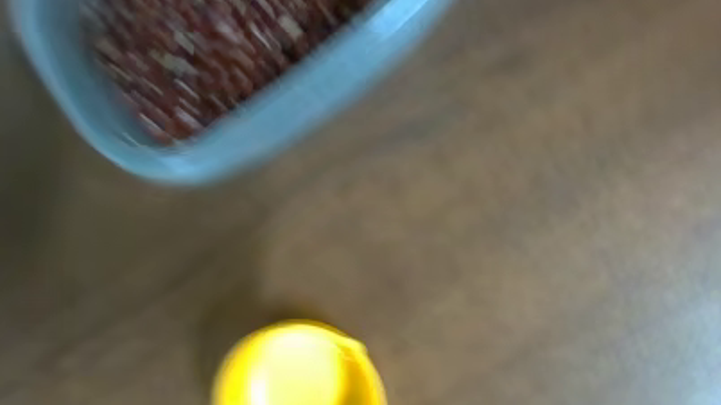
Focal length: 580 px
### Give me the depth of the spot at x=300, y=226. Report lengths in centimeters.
Roughly 27 cm.

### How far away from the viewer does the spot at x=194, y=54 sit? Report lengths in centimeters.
Roughly 24 cm.

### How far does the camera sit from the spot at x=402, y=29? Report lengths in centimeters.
Roughly 20 cm.

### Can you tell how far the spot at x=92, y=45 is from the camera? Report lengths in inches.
Roughly 9 in.

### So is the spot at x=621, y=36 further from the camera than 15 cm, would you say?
Yes.

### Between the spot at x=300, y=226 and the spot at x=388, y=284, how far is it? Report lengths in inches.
Roughly 2 in.

